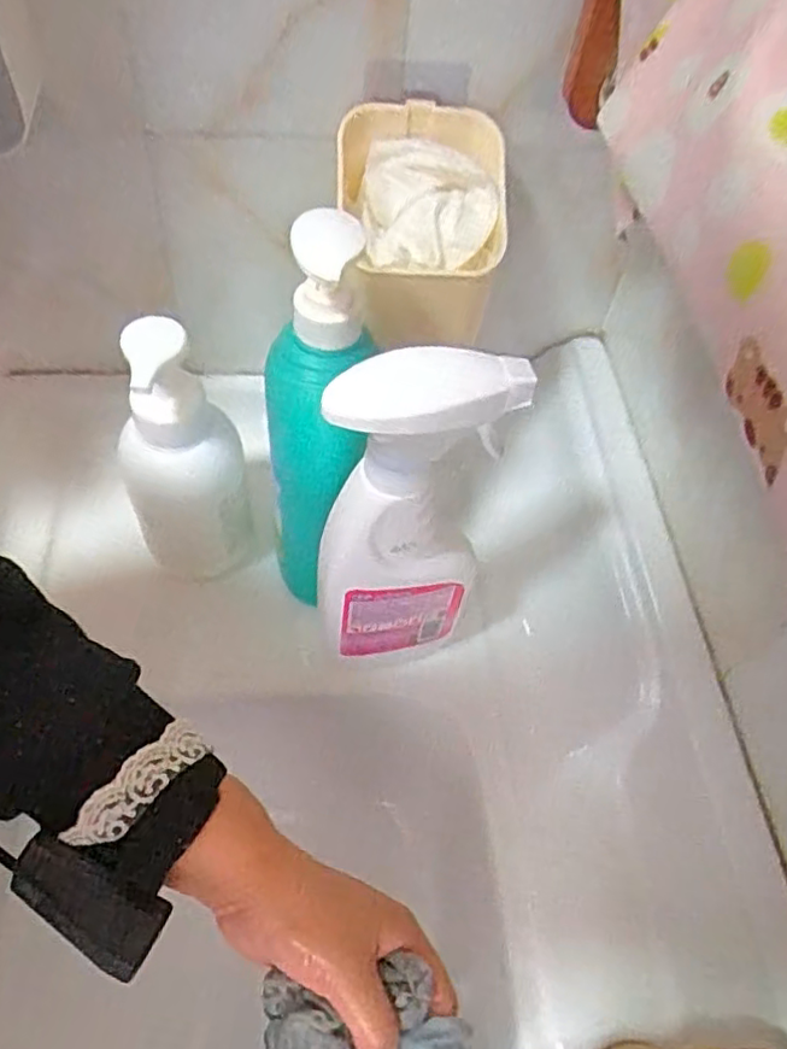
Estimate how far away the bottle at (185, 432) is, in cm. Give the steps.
Edge pixels: (143, 317), (214, 578)
Physical span ≈ 17.4 cm
Span in pixels = √((214 - 143)² + (578 - 317)²) = 270 px
Focal length ≈ 730 px
Depth = focal length · physical span / span in pixels = 730 · 17.4 / 270 = 47.0 cm
